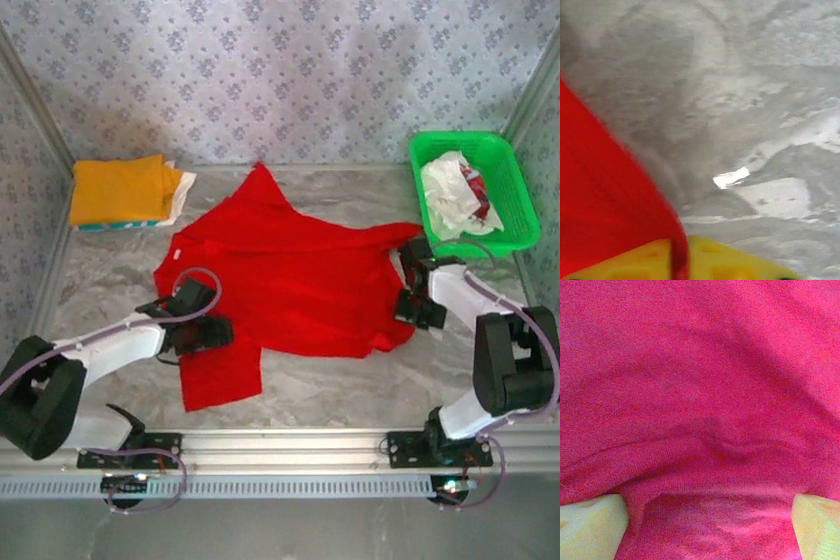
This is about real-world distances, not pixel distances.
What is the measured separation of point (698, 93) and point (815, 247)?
0.091 meters

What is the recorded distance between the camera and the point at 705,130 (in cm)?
10.3

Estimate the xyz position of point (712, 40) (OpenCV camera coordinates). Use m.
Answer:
(0.004, -0.034, 0.094)

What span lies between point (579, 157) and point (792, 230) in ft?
0.312

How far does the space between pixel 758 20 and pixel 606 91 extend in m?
0.057

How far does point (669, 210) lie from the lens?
97 millimetres

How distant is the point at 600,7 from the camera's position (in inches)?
3.33

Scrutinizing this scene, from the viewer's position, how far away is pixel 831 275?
0.444ft

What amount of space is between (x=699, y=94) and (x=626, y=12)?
0.118 ft

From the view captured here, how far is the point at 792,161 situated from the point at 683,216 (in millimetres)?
50

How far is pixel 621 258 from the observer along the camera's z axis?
0.073 metres

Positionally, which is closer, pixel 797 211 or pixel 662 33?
pixel 662 33

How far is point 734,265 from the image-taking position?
0.071 metres

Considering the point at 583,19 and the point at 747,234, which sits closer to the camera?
the point at 583,19

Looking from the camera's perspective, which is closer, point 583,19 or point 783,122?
point 583,19

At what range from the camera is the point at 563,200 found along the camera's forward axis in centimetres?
9.1

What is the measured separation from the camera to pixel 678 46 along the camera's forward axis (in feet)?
0.303

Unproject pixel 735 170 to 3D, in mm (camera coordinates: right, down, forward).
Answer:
(14, 12, 110)

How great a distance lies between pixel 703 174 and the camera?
0.108 m

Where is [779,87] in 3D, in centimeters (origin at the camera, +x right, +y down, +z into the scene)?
(2.9, -1.9, 10.3)

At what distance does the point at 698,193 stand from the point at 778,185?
0.111ft
